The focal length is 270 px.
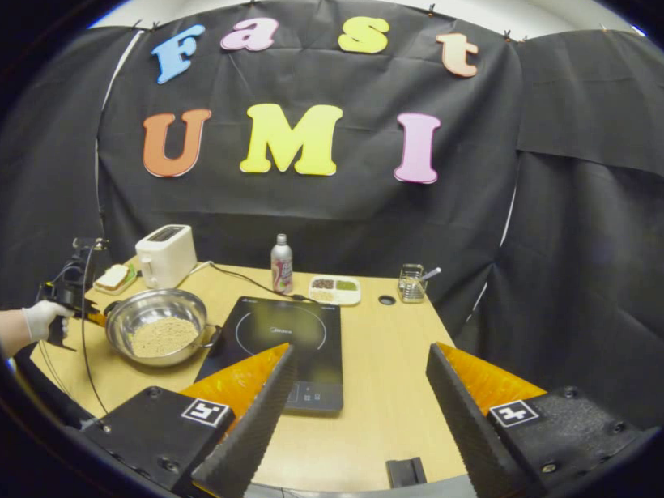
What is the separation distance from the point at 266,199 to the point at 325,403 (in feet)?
2.486

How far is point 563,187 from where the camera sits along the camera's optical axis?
0.571m

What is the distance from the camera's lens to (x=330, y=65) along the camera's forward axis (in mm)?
720

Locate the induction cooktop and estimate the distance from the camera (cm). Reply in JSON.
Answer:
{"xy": [285, 333], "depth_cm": 52.7}

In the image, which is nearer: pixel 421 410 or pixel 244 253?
pixel 421 410

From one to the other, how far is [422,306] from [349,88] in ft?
2.864

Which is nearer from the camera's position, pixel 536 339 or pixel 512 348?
pixel 536 339

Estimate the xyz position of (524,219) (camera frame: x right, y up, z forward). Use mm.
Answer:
(722, 132, 776)

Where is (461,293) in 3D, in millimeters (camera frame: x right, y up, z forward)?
(575, -229, 1042)

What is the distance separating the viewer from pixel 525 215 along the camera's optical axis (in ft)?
2.524

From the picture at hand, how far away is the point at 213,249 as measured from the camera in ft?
3.117

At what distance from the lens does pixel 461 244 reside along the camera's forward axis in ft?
3.075

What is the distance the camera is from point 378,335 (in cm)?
59.4

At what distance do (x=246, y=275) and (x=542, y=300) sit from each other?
1.034 meters

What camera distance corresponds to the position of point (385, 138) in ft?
2.668

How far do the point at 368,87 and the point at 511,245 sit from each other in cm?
88.2

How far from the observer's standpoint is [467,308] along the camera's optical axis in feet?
3.492

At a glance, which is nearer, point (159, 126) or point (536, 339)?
point (536, 339)
